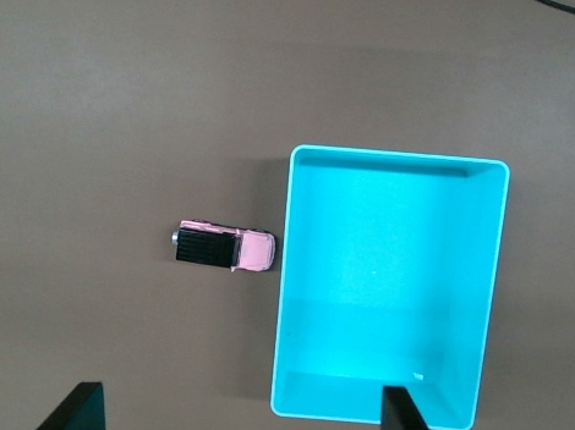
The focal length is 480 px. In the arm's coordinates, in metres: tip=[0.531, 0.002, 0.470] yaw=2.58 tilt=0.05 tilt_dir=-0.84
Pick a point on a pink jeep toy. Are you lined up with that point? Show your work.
Pink jeep toy: at (203, 242)
Going straight down, the gripper lands at: (282, 244)
Gap right in the picture ≈ -0.102 m
Gap up in the picture ≈ -0.007 m
Picture right, in the arm's axes = (cos(yaw), sin(yaw)) = (cos(2.58), sin(2.58)) = (-0.846, 0.533)
Picture up, in the arm's axes = (-sin(yaw), cos(yaw)) = (-0.533, -0.846)
Move = gap right * picture right + gap up * picture up = -0.102 * (-0.846, 0.533) + (-0.007) * (-0.533, -0.846) = (0.090, -0.048) m
Goal = tip + move = (0.531, 0.002) + (0.090, -0.048) = (0.621, -0.046) m
Length of the move = sqrt(0.090^2 + (-0.048)^2) = 0.102 m
Lined up (within 0.02 m)? 0.102 >= 0.02, so no
